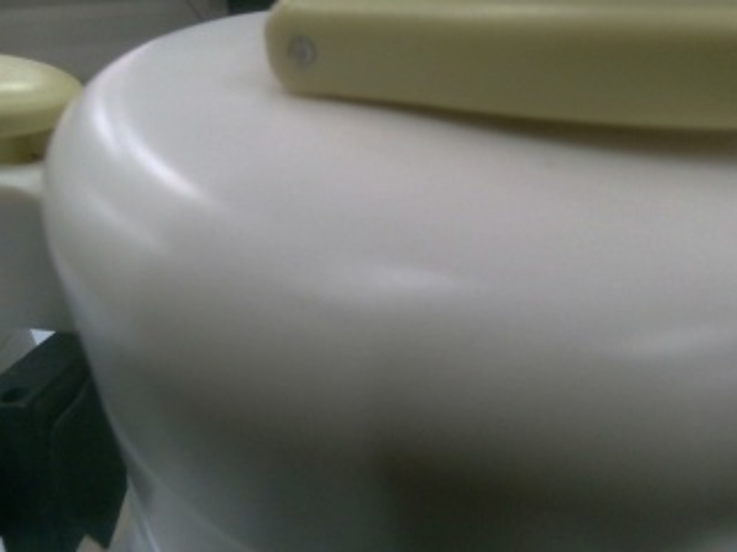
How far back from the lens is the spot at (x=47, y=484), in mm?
62 millimeters.

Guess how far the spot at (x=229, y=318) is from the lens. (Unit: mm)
50 millimeters.

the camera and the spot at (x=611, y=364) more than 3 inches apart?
No.

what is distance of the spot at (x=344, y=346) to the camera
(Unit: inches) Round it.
2 inches.

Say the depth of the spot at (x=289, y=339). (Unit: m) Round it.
0.05 meters.

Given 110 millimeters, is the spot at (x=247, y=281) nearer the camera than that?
Yes.

